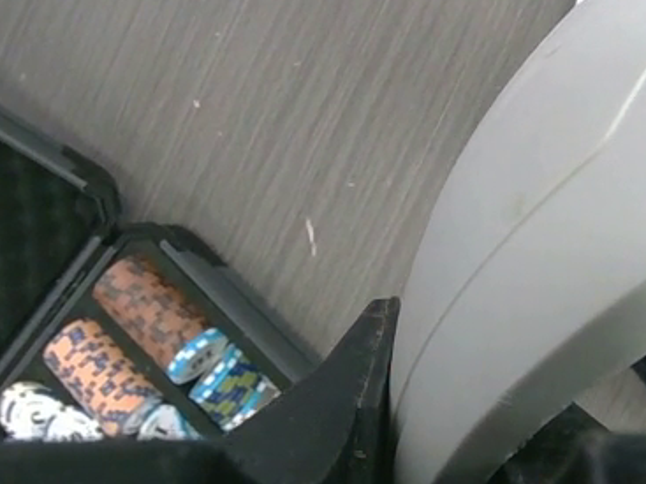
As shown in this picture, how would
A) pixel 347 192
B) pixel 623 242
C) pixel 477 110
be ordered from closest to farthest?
pixel 623 242
pixel 477 110
pixel 347 192

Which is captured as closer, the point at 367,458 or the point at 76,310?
the point at 367,458

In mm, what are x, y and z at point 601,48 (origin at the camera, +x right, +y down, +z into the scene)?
(31, -22, 81)

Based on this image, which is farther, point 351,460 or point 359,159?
point 359,159

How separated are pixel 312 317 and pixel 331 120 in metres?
0.126

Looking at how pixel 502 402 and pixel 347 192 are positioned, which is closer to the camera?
pixel 502 402

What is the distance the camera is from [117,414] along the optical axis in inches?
18.06

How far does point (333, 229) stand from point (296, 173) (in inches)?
1.76

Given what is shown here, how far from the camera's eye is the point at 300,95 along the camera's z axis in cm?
49.8

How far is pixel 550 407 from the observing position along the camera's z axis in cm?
7.1

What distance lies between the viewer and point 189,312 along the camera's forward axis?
0.456 meters

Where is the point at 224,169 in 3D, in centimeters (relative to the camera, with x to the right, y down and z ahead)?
(-6.3, -4.8, 51.7)

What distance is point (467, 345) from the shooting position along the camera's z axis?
79 mm

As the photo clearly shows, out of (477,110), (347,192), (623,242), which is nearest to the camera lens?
(623,242)

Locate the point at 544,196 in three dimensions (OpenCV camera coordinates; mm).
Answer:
(23, -5, 76)

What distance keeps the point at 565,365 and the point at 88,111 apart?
1.757ft

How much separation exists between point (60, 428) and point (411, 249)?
0.776 ft

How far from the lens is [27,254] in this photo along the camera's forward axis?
19.61 inches

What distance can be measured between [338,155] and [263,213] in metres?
0.063

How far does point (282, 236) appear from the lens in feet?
1.638

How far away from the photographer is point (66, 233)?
1.623 ft

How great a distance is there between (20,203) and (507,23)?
31.3 cm

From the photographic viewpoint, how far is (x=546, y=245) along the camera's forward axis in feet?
0.238
